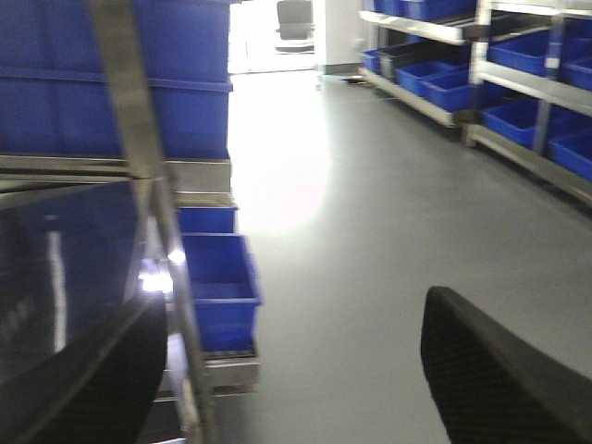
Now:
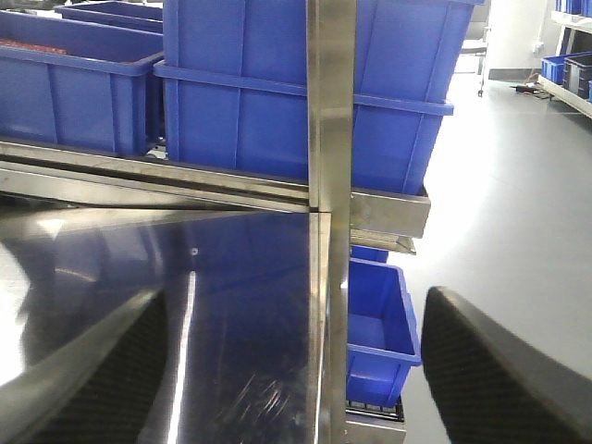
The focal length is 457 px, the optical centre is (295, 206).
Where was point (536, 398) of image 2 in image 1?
on the gripper
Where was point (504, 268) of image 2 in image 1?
[339, 229]
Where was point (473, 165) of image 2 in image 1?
[313, 148]
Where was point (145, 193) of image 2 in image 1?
out of view
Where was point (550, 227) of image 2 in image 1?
[375, 191]
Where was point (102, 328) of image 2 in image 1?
on the gripper
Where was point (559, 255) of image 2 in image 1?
[381, 212]
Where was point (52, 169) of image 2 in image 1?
out of view
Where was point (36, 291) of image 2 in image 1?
out of view
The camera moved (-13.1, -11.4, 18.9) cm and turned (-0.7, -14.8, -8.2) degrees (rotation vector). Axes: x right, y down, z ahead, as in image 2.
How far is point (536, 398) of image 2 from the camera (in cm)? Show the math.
Same point in image 1: it moves with the camera, so can't triangulate
Depth ≈ 7.1 cm
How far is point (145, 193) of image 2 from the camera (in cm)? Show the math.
Same point in image 1: out of view, so can't triangulate
Depth ≈ 76.5 cm
